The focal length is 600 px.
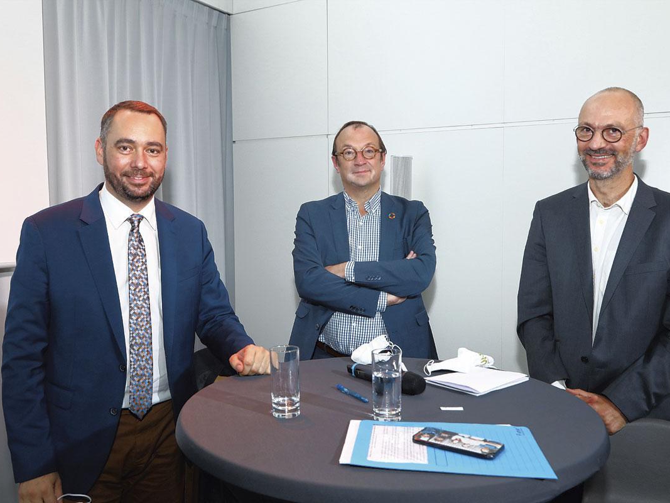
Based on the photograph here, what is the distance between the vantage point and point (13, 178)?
118 inches

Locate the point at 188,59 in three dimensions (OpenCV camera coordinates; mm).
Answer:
(-1066, -1399, 4411)

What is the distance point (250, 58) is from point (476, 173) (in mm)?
2039

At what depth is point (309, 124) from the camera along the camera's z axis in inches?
174

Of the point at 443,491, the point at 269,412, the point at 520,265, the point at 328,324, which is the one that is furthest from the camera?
the point at 520,265

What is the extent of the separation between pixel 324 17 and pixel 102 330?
10.0 feet

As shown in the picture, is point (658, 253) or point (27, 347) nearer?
point (27, 347)

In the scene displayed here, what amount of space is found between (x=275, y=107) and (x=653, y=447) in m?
3.51

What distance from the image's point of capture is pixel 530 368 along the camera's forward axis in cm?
256

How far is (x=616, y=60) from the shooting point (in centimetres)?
333

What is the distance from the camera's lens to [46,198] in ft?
10.4

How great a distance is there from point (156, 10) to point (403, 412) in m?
3.57

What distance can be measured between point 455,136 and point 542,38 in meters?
0.76

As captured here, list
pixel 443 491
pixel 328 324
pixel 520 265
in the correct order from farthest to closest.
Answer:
1. pixel 520 265
2. pixel 328 324
3. pixel 443 491

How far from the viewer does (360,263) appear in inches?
116

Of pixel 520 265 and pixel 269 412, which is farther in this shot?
pixel 520 265

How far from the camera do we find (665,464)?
6.02 ft

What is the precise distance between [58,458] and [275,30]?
3463 mm

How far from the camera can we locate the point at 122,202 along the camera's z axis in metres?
2.16

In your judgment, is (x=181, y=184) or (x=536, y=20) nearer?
(x=536, y=20)

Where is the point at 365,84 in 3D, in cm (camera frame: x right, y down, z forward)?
(21, -115, 415)

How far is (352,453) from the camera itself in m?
1.36

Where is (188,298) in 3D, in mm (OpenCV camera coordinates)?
(-539, 174, 2219)
